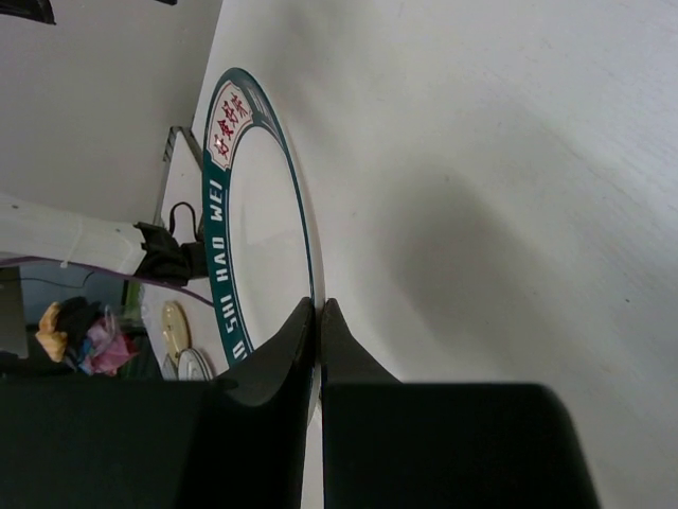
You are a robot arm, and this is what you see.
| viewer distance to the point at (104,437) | 3cm |
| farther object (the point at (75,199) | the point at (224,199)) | the point at (75,199) |
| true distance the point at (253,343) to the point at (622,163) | 25cm |
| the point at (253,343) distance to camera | 25cm |
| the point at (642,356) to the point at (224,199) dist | 28cm |
